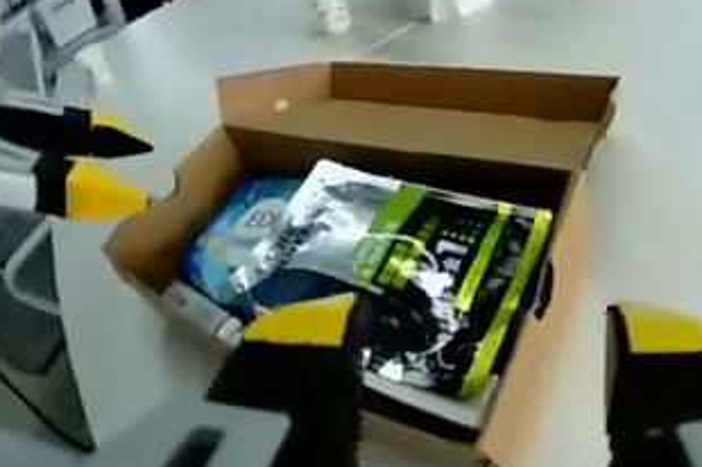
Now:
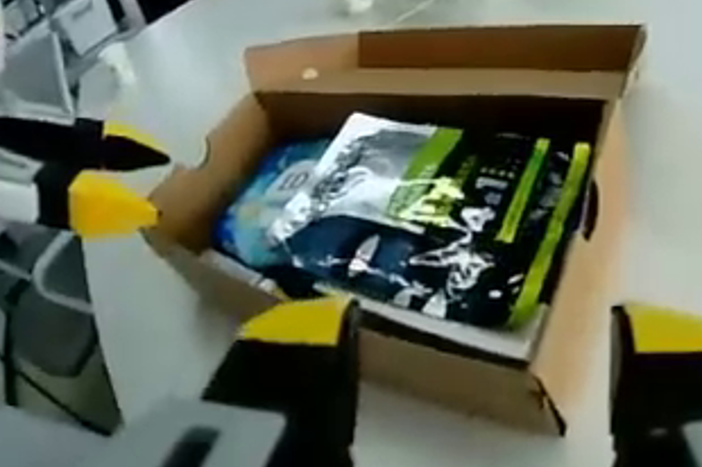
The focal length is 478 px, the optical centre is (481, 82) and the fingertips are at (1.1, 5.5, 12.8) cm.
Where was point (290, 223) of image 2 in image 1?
[255, 271]
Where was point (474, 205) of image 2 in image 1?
[434, 269]
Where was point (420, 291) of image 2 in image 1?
[377, 352]
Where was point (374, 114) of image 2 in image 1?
[341, 162]
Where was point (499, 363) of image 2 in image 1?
[449, 433]
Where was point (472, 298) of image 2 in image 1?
[427, 364]
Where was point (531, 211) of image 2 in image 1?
[488, 280]
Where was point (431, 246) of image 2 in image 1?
[389, 309]
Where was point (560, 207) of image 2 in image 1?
[518, 277]
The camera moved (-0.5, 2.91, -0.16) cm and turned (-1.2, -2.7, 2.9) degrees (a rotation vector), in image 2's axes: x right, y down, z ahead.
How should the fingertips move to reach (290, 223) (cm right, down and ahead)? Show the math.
In image 1: (255, 271)
Lens distortion: too large to triangulate
Depth ~ 24.1 cm
Right of the camera ~ -10.6 cm
Down from the camera ~ 7.8 cm
Offset = (right, down, depth) - fingertips = (-10.6, 7.8, 24.1) - (1.1, 5.5, 12.8) = (-11.7, 2.3, 11.3) cm
If I closed now, would that point be between the fingertips? no
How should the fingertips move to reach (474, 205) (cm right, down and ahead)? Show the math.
In image 1: (434, 269)
Lens distortion: too large to triangulate
Depth ~ 23.0 cm
Right of the camera = (x - centre x) * depth / focal length = (474 - 481) * 23.0 / 478 = -0.3 cm
Down from the camera = (y - centre y) * depth / focal length = (205 - 82) * 23.0 / 478 = 5.9 cm
Offset = (right, down, depth) - fingertips = (-0.3, 5.9, 23.0) - (1.1, 5.5, 12.8) = (-1.4, 0.4, 10.2) cm
If I closed now, would that point be between the fingertips? no
